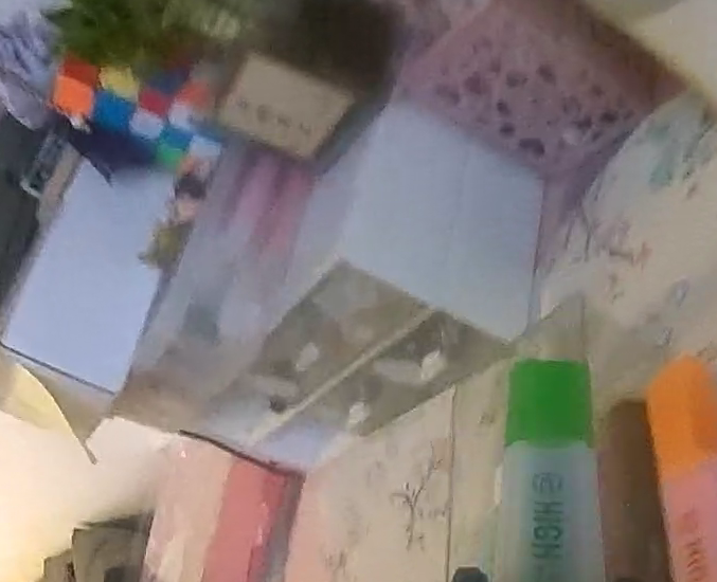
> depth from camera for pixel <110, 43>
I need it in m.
Approximately 0.344 m.
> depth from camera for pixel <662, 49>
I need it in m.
Approximately 0.241 m.
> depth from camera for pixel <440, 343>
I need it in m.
Approximately 0.355 m.
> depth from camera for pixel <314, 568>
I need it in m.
Approximately 0.449 m.
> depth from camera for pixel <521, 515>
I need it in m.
Approximately 0.141 m.
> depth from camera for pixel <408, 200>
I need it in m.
Approximately 0.349 m.
